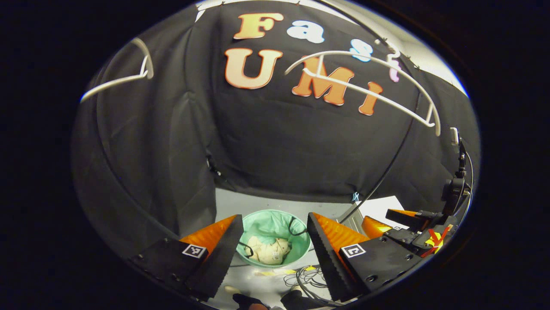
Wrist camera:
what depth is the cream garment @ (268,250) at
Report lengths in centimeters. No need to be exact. Around 71 centimeters.
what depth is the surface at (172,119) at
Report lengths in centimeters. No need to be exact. Around 61 centimeters.
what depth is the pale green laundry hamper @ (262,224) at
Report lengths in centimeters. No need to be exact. Around 77 centimeters.
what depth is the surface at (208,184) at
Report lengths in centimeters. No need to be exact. Around 107 centimeters.
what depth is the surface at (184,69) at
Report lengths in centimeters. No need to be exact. Around 53 centimeters.
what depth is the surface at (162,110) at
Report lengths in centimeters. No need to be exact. Around 51 centimeters.
